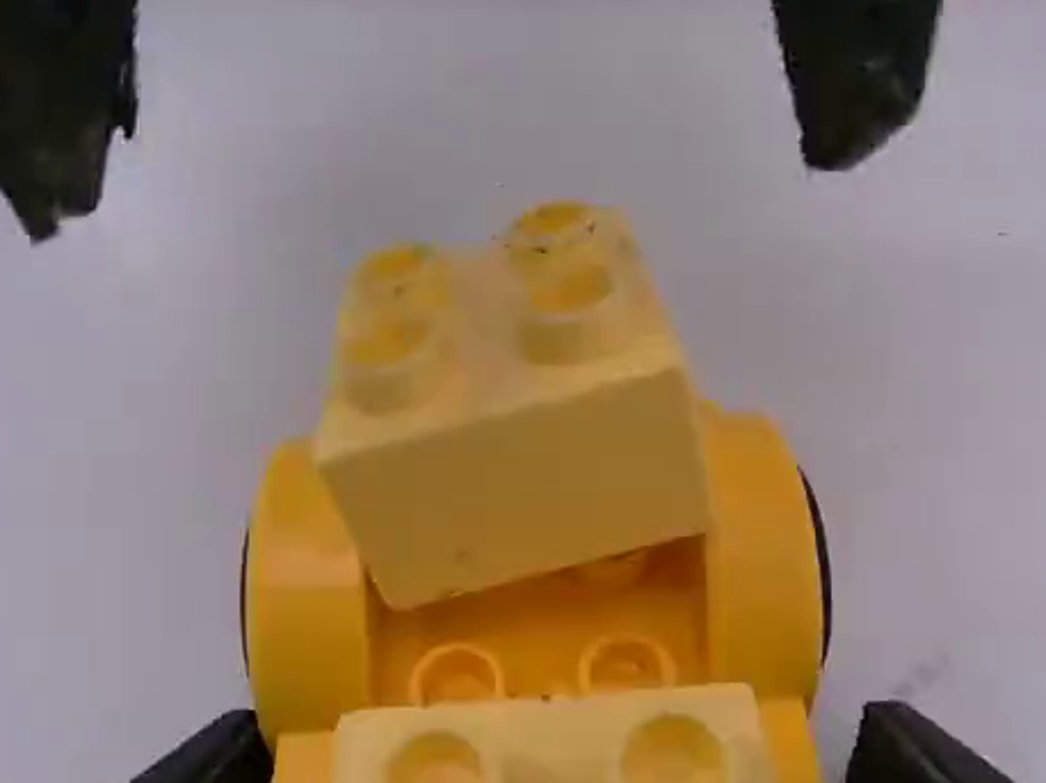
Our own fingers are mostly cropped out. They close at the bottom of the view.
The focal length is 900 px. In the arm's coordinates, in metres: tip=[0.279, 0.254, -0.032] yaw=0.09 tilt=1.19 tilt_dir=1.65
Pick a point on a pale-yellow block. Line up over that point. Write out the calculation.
Pale-yellow block: at (517, 444)
Where the gripper would land: (568, 756)
Error right in the image ≈ -0.005 m
Error up in the image ≈ 0.011 m
Image right, in the arm's axes = (cos(yaw), sin(yaw)) = (cos(0.09), sin(0.09)) = (0.996, 0.090)
Image up, in the arm's axes = (-sin(yaw), cos(yaw)) = (-0.090, 0.996)
Move = error right * image right + error up * image up = -0.005 * (0.996, 0.090) + 0.011 * (-0.090, 0.996) = (-0.006, 0.011) m
New position = tip + move = (0.279, 0.254) + (-0.006, 0.011) = (0.273, 0.265) m
Distance to move = sqrt((-0.006)^2 + 0.011^2) = 0.013 m
Lined up already (within 0.02 m)? 0.013 < 0.02, so yes
